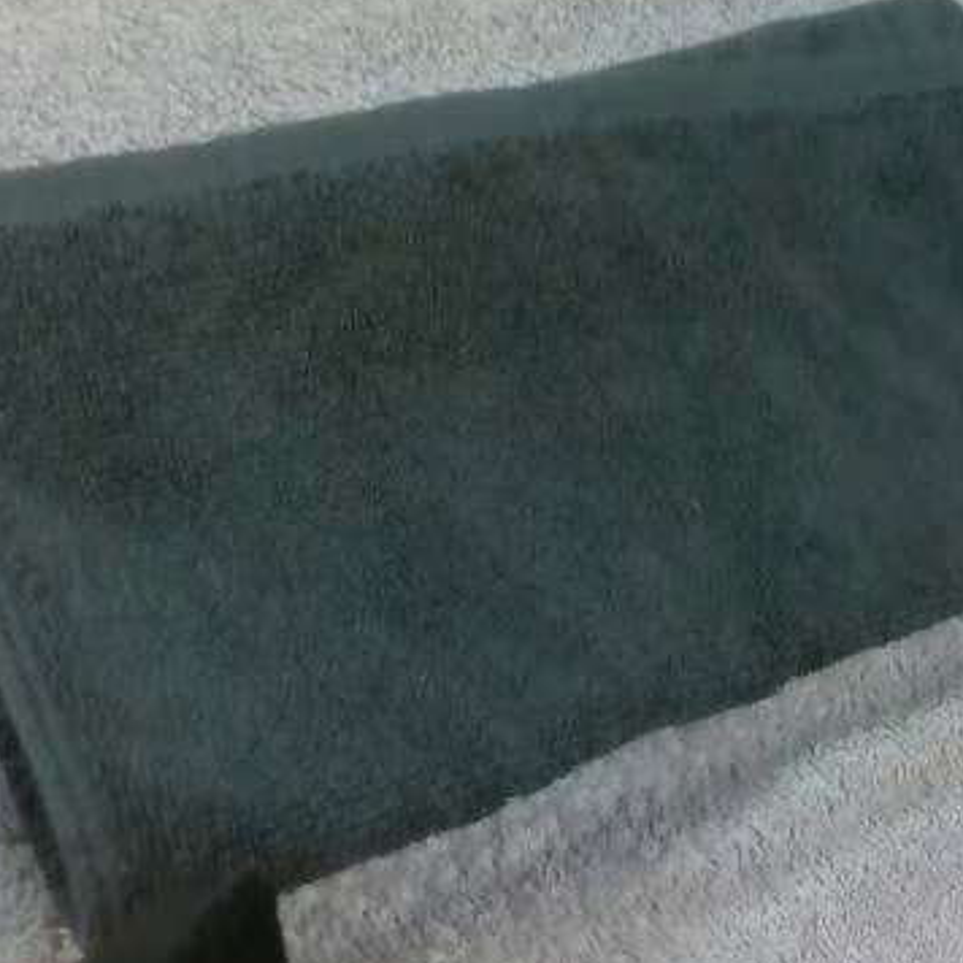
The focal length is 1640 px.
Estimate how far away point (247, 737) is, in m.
0.292
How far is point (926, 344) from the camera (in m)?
0.384
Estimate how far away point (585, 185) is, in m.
0.353
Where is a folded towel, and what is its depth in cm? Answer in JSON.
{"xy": [507, 390], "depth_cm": 33.4}
